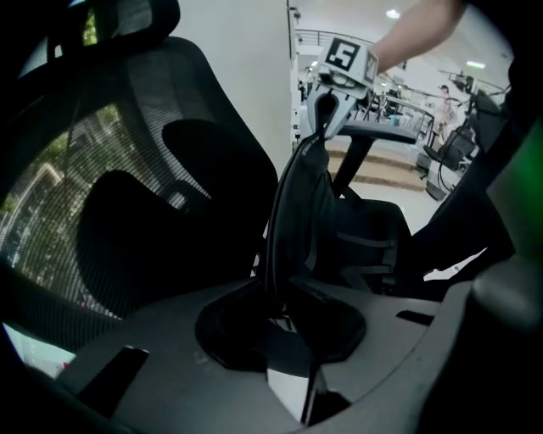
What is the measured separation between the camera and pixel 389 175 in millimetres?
1655

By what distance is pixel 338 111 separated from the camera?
181mm

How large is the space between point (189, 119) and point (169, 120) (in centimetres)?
3.7

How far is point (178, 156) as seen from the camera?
143mm

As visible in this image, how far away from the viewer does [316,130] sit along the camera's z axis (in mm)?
219

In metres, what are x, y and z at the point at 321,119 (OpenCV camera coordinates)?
(0.095, -0.194, 0.213)

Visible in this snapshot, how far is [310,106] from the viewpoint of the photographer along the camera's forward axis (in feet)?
0.682

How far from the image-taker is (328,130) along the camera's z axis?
205 millimetres

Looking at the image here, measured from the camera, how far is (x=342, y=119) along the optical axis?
0.184m

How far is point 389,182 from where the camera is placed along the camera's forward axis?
1.630m

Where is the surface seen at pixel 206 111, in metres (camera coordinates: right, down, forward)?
(-0.122, -0.191, 0.178)

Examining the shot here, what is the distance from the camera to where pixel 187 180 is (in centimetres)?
14.9

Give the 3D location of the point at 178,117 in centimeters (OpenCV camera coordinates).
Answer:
(-14.6, -15.2, 14.0)
